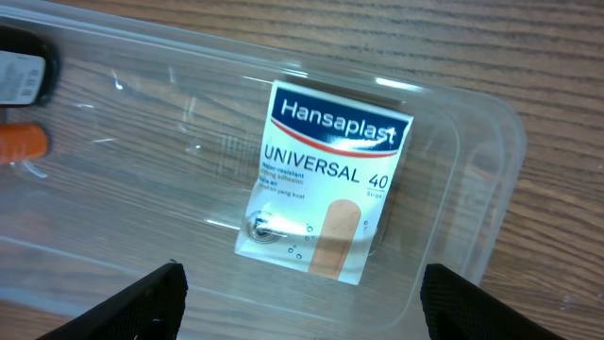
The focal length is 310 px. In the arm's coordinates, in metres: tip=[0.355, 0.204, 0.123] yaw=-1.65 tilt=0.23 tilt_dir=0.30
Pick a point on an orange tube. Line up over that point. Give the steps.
Orange tube: pixel (24, 137)
Where the gripper would land: (312, 199)
Offset right in the image: about -0.210 m
Offset up in the image: about 0.027 m
Image right, in the arm's axes = (cos(yaw), sin(yaw)) = (cos(-1.65), sin(-1.65)) = (-0.079, -0.997)
Image up, in the arm's axes = (-sin(yaw), cos(yaw)) = (0.997, -0.079)
Move = offset right * image right + offset up * image up = -0.210 * (-0.079, -0.997) + 0.027 * (0.997, -0.079) = (0.044, 0.207) m
New position = tip + move = (0.355, 0.204) + (0.044, 0.207) = (0.399, 0.411) m
Length of the move = sqrt(0.044^2 + 0.207^2) = 0.212 m
Already lined up (within 0.02 m)? 0.212 >= 0.02, so no
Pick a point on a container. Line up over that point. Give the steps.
Container: pixel (128, 202)
Where the gripper would land: (312, 199)
Offset right in the image: about -0.146 m
Offset up in the image: about -0.025 m
Image right, in the arm's axes = (cos(yaw), sin(yaw)) = (cos(-1.65), sin(-1.65)) = (-0.079, -0.997)
Image up, in the arm's axes = (-sin(yaw), cos(yaw)) = (0.997, -0.079)
Move = offset right * image right + offset up * image up = -0.146 * (-0.079, -0.997) + (-0.025) * (0.997, -0.079) = (-0.013, 0.148) m
New position = tip + move = (0.355, 0.204) + (-0.013, 0.148) = (0.342, 0.352) m
Length of the move = sqrt((-0.013)^2 + 0.148^2) = 0.149 m
Already lined up (within 0.02 m)? 0.149 >= 0.02, so no
